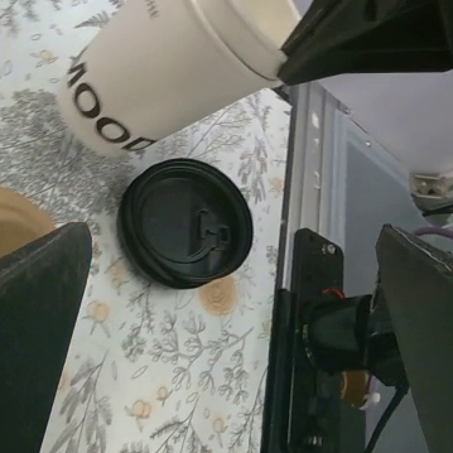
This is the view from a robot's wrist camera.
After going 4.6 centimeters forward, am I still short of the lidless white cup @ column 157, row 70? Yes.
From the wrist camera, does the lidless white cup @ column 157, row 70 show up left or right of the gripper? left
